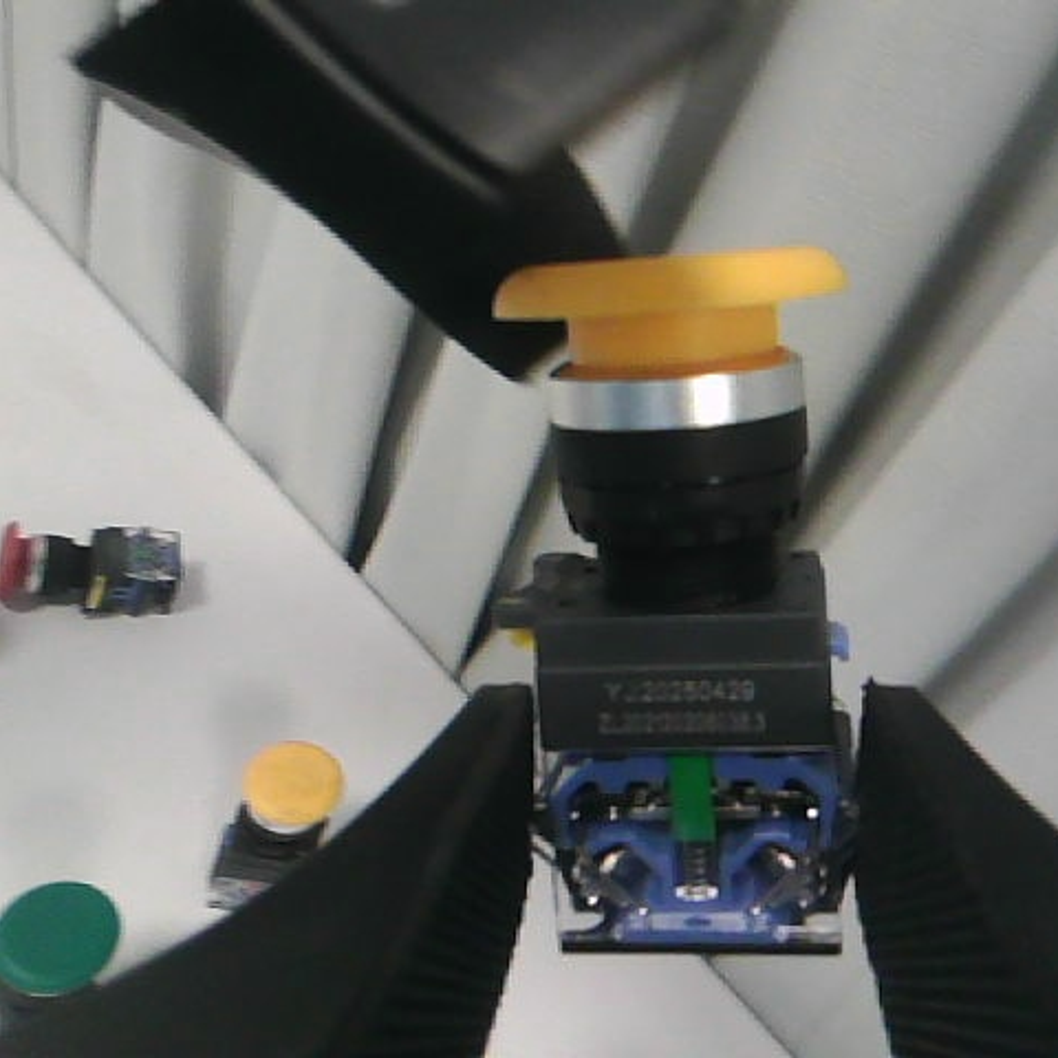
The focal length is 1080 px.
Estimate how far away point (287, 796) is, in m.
0.435
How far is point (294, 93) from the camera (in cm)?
12.7
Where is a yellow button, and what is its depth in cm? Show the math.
Location: (292, 776)
Edges: (293, 741), (293, 825)
Size in pixels = 825 − 741 = 84 px
Actual size ≈ 3.4 cm
Depth = focal length × actual size ÷ size in pixels = 1080 × 3.4 ÷ 84 = 43.7 cm
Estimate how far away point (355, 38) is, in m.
0.121
